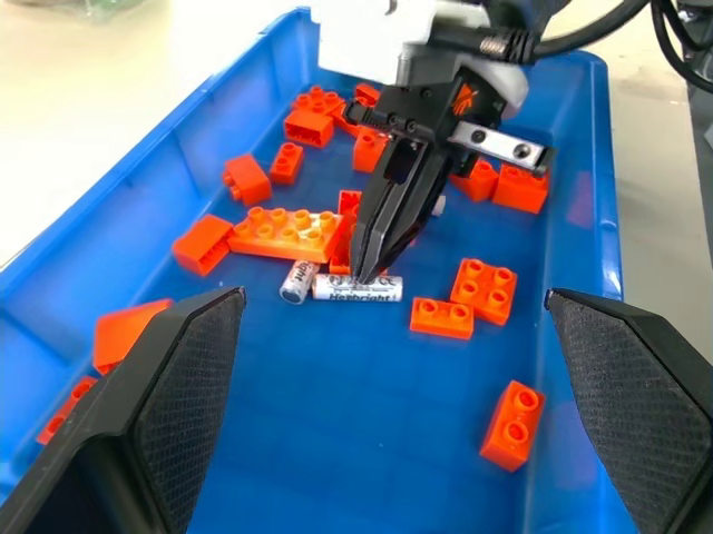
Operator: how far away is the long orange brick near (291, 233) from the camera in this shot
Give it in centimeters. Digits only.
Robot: 23.7
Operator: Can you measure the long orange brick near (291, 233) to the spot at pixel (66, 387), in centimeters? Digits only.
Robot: 12.9
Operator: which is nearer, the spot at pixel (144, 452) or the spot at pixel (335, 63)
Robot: spot at pixel (144, 452)
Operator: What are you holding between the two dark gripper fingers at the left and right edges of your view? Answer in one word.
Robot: Nothing
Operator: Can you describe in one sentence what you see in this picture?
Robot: A blue tray holds scattered orange toy bricks and a couple of small white cylinders that look like batteries, with another black robotic gripper reaching in from above.
